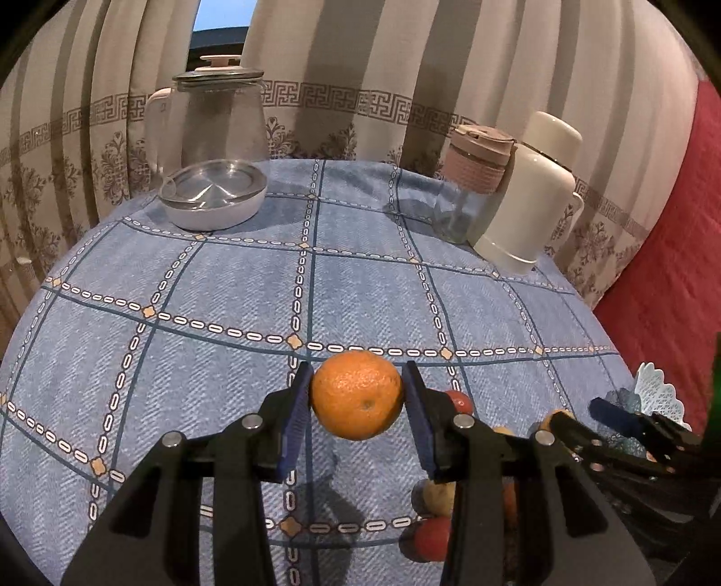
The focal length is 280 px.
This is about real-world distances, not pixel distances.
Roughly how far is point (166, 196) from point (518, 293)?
46.2 cm

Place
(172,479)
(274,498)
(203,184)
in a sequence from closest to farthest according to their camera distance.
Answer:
(172,479) < (274,498) < (203,184)

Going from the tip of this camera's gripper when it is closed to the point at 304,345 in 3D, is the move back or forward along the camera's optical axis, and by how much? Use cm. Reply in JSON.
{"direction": "forward", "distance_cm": 7.3}

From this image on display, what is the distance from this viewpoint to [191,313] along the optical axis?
194mm

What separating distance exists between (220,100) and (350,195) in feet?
0.80

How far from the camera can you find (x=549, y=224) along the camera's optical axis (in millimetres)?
323

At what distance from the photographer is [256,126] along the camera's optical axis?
28.4 centimetres

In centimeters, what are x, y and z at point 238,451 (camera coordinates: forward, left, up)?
(6.1, 3.2, -4.1)

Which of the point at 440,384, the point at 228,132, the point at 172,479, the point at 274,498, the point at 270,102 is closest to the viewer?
the point at 172,479

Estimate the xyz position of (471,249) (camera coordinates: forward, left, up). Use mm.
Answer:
(393, -173, 74)

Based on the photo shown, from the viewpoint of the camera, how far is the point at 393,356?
0.21m

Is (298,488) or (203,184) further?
(203,184)

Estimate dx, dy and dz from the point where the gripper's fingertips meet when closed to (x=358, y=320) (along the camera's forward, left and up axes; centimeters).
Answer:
(10.3, -0.1, 1.5)

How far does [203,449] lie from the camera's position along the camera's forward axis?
63 millimetres

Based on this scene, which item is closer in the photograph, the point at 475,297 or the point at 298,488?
the point at 298,488

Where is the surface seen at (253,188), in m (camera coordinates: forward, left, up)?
(0.316, 0.131, 0.139)

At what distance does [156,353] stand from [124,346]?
0.03 m

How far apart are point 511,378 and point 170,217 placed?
0.41 m

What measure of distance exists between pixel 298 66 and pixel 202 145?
9.25 inches

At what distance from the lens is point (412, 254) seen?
1.084 feet

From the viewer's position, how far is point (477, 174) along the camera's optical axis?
30.7cm

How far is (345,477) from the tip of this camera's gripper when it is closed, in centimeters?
7.3

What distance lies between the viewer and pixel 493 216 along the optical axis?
1.172ft

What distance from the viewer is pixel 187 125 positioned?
23.0 cm

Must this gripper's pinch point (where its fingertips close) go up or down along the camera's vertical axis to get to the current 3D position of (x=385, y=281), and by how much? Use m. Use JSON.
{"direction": "up", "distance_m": 0.051}

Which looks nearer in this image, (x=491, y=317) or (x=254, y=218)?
(x=491, y=317)

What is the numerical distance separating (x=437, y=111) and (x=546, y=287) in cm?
37.2
